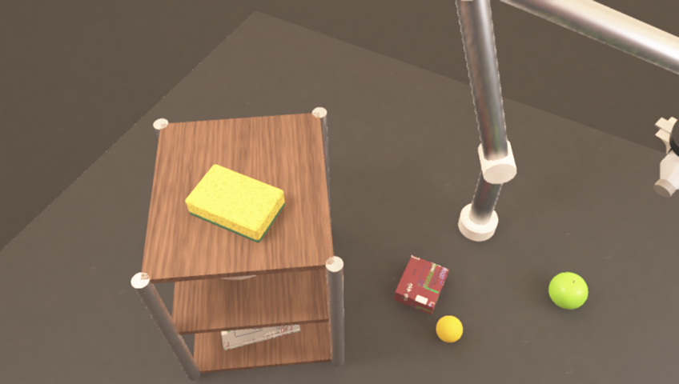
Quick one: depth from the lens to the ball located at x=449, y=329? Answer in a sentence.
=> I'd estimate 949 mm.
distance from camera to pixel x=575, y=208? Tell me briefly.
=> 1142 mm or so.
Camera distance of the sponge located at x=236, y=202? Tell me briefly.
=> 735 mm.
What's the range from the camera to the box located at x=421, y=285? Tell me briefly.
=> Maybe 1011 mm.
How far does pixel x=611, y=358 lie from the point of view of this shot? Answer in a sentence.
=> Pixel x=611, y=358 sits about 958 mm away.
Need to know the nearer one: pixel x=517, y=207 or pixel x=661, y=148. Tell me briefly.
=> Pixel x=517, y=207, I think.
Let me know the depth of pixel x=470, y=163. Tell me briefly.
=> 1214 mm, roughly.
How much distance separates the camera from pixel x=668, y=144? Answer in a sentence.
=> I'd say 956 mm.
